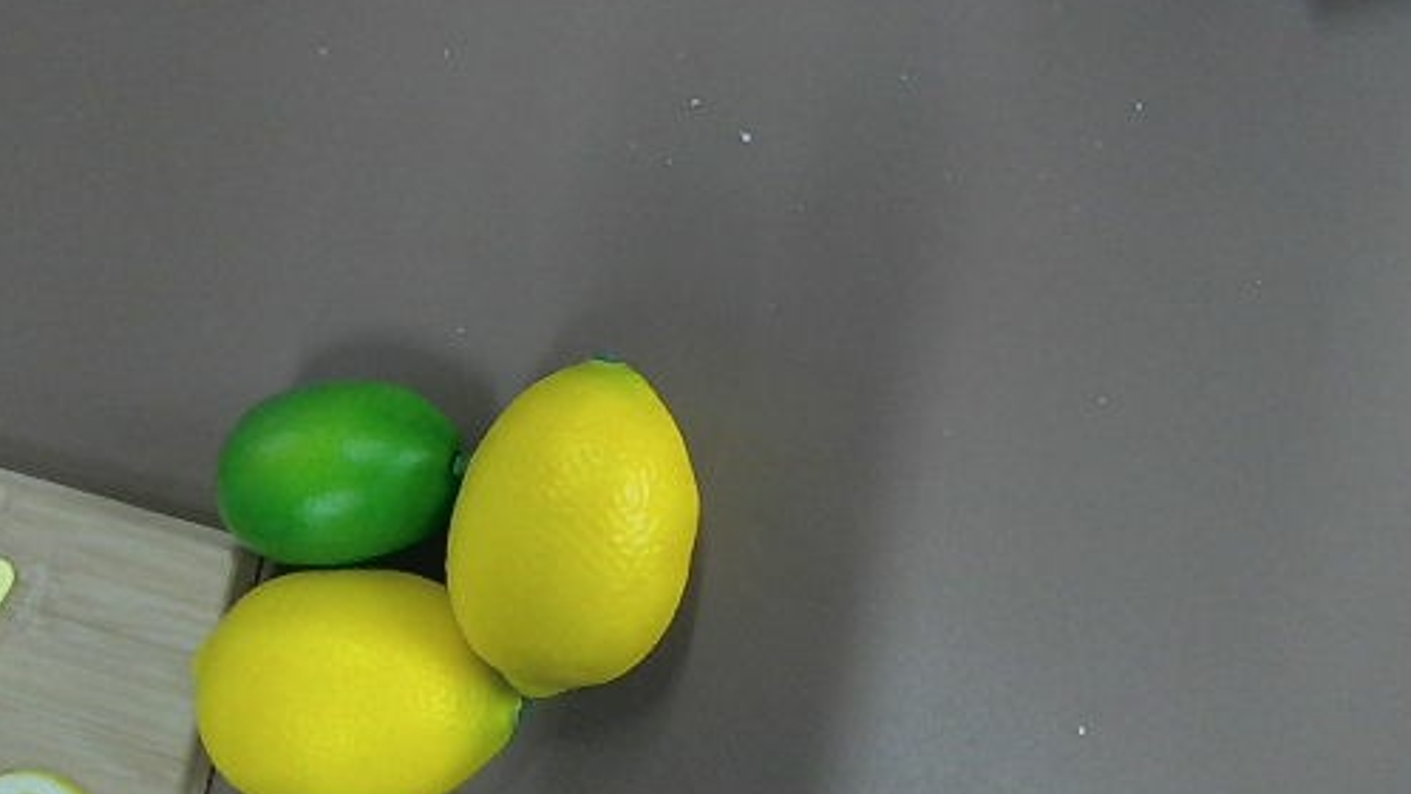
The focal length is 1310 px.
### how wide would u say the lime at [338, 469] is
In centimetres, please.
6.4 centimetres

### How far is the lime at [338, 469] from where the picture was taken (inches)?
14.3 inches

